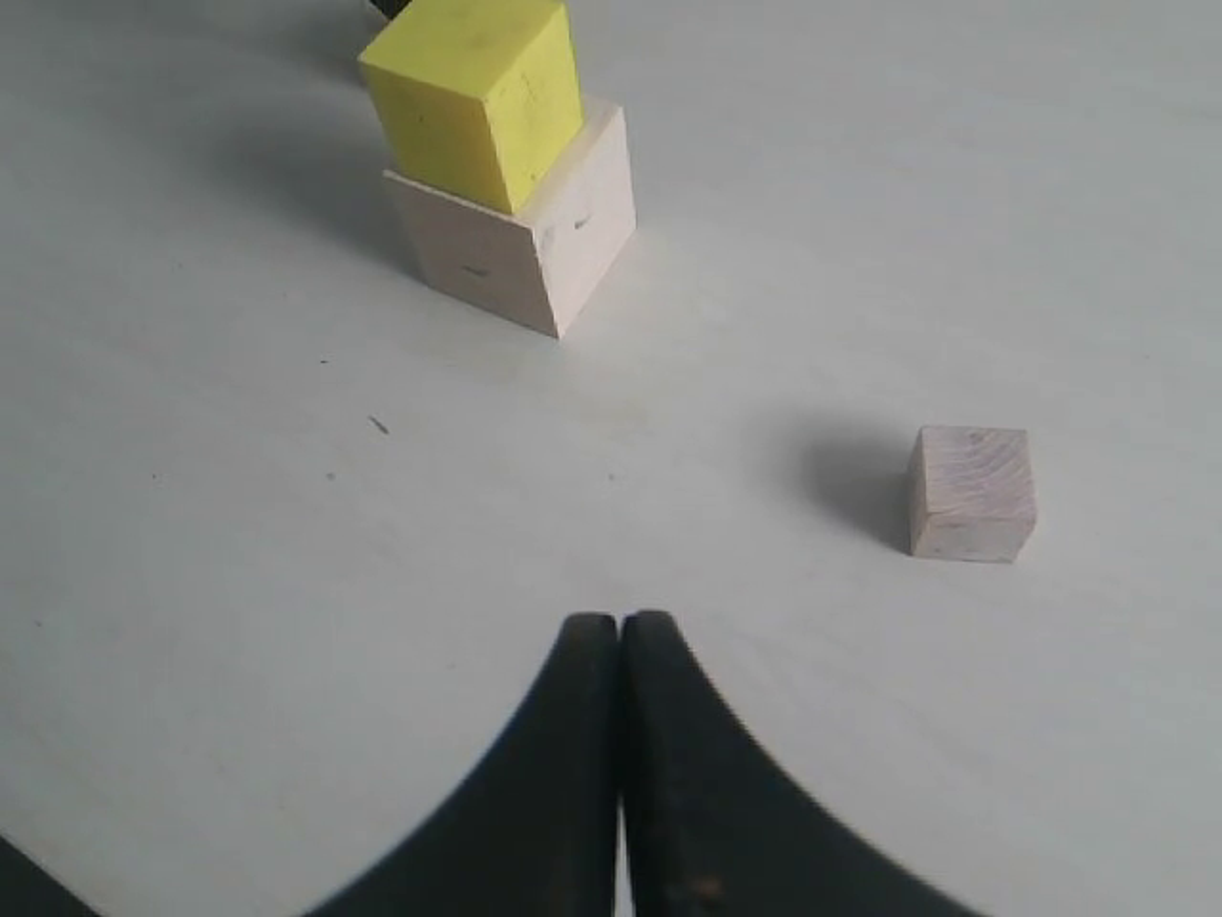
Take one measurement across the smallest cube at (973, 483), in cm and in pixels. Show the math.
Actual size: about 5.2 cm
Edge pixels: (973, 428), (973, 560)
Size in the image = 560 - 428 = 132 px
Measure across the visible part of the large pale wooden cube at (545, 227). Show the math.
Actual size: about 11.4 cm
Edge pixels: (420, 274), (633, 195)
Size in the image = sqrt((633 - 420)^2 + (274 - 195)^2) = 227 px
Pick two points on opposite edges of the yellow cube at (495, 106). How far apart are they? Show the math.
Actual size: about 8.5 cm
Edge pixels: (377, 106), (581, 106)
Size in the image = 581 - 377 = 204 px
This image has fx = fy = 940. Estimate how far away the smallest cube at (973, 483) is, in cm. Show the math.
Depth = focal length * actual size / size in the image = 940 * 5.2 / 132 = 37.0 cm
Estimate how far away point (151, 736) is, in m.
0.383
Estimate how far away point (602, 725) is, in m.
0.089
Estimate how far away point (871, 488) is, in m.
0.402
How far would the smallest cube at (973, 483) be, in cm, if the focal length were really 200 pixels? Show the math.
Depth = focal length * actual size / size in the image = 200 * 5.2 / 132 = 7.9 cm
